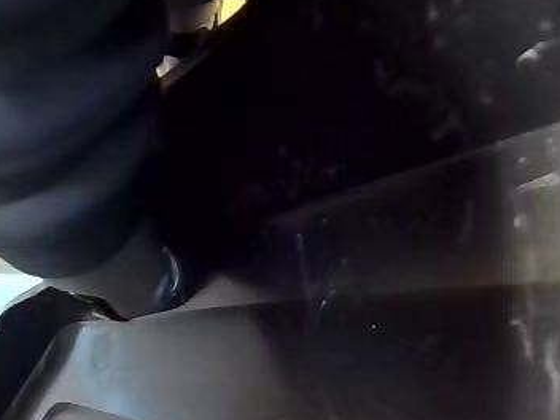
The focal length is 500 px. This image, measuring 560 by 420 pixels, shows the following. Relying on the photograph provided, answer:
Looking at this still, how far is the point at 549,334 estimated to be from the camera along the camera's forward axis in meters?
0.07

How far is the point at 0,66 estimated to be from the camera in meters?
0.07

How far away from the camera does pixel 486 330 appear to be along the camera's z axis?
0.08 m

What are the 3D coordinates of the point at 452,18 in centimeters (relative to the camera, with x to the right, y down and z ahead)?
(2.7, -3.0, 8.3)

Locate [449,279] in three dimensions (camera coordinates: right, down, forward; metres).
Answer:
(0.028, 0.012, 0.085)

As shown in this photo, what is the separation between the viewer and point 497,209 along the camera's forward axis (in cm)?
8.4

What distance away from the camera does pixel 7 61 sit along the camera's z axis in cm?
6.8

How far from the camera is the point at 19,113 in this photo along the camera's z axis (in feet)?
0.24

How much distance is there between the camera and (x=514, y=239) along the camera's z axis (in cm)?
8.0

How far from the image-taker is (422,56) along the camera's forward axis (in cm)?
8.8

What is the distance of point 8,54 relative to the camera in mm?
67
